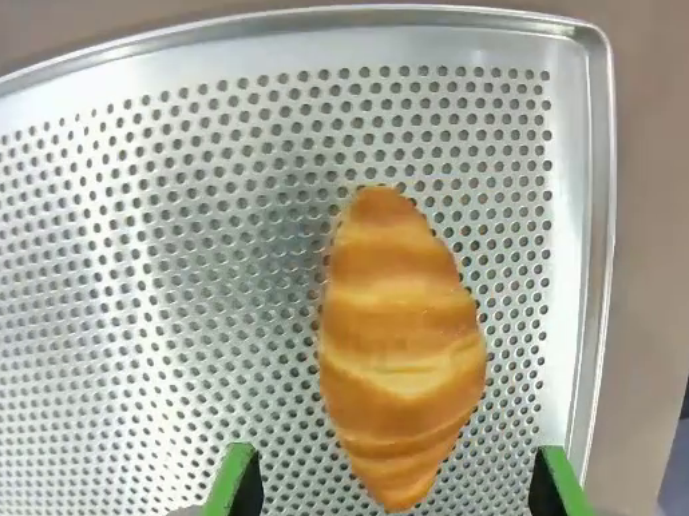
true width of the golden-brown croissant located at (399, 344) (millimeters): 65
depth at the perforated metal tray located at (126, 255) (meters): 0.182
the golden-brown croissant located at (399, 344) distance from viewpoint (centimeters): 16.9
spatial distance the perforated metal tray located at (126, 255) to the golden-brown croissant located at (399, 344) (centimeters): 12.1
